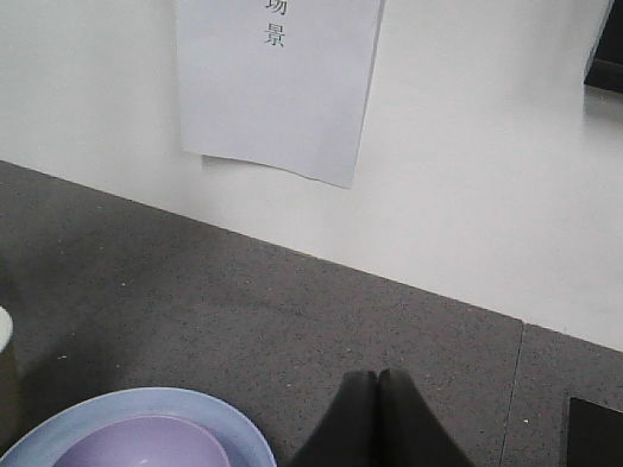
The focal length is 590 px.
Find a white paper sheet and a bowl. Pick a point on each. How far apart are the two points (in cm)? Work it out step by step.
White paper sheet: at (276, 71), depth ≈ 63.9 cm
Bowl: at (140, 456), depth ≈ 47.8 cm
Offset in the image plane ≈ 37.3 cm
Depth offset = 63.9 - 47.8 = 16.1 cm
Total distance = √(offset in the image plane² + depth offset²) = √(37.3² + 16.1²) = 40.6 cm
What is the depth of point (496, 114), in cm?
60.2
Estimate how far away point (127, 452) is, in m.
0.475
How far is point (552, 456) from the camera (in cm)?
57.6
